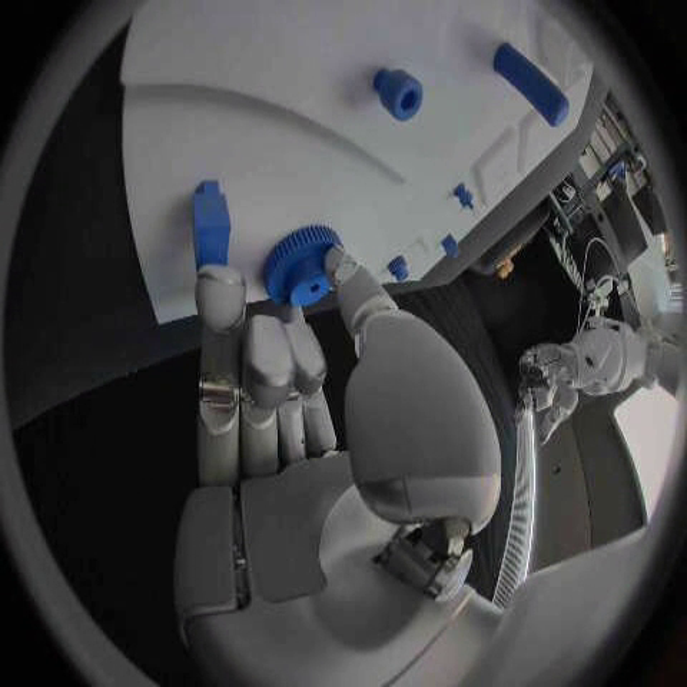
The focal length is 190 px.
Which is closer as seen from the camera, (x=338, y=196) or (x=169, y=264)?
(x=169, y=264)

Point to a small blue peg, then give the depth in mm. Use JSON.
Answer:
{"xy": [209, 219], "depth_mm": 48}

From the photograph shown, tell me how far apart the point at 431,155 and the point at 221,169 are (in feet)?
0.40

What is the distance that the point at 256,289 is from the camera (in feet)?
0.43

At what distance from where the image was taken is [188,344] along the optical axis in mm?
148

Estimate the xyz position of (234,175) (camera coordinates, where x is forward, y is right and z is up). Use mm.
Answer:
(59, -42, 54)

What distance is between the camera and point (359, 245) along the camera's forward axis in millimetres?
157

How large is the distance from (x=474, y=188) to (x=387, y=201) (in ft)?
0.41

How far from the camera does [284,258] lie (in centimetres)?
10.7

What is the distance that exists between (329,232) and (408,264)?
17.5 cm

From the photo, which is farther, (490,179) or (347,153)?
(490,179)

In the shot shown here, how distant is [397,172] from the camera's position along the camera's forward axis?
100 millimetres

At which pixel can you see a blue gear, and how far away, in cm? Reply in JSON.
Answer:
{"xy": [298, 266], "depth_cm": 11.5}

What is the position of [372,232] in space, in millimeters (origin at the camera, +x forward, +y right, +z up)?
(149, 29, 74)

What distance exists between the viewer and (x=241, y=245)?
9.3cm

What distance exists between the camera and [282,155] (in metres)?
0.06

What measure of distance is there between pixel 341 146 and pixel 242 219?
0.06 meters

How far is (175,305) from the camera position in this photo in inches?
3.70

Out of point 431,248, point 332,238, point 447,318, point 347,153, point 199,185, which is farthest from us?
point 447,318
